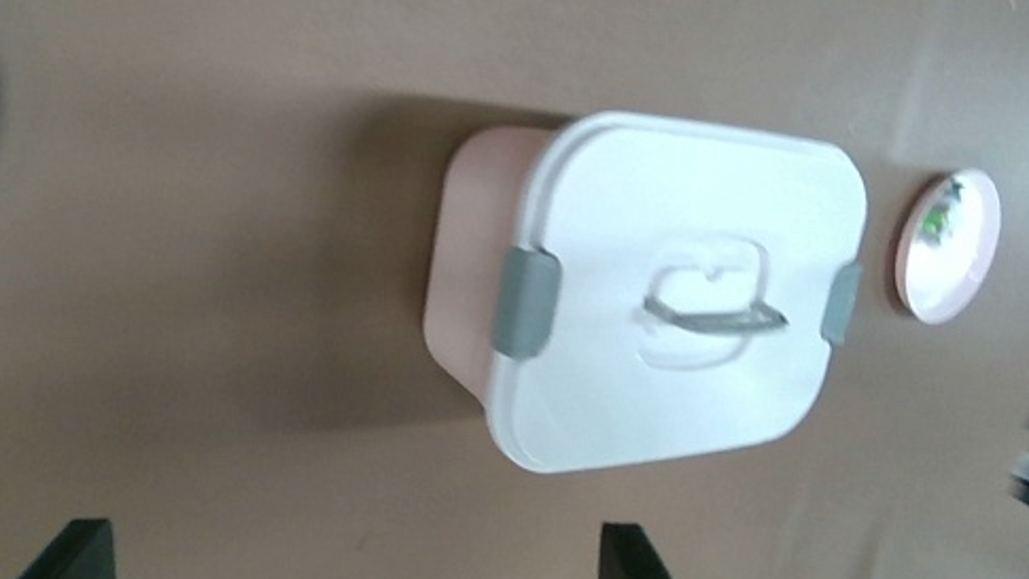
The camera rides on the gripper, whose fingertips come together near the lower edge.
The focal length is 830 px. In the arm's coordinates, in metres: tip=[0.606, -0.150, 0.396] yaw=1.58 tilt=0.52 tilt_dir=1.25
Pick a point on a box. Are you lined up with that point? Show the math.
Box: pixel (654, 278)
Spot straight below the gripper: (79, 220)
Error right in the image ≈ 0.333 m
Error up in the image ≈ -0.050 m
Image right, in the arm's axes = (cos(yaw), sin(yaw)) = (cos(1.58), sin(1.58)) = (-0.009, 1.000)
Image up, in the arm's axes = (-sin(yaw), cos(yaw)) = (-1.000, -0.009)
Move = error right × image right + error up × image up = 0.333 × (-0.009, 1.000) + (-0.050) × (-1.000, -0.009) = (0.047, 0.333) m
Goal = tip + move = (0.606, -0.150) + (0.047, 0.333) = (0.653, 0.183) m
Length of the move = √(0.047² + 0.333²) = 0.336 m
Lined up (within 0.02 m)? 0.336 ≥ 0.02, so no
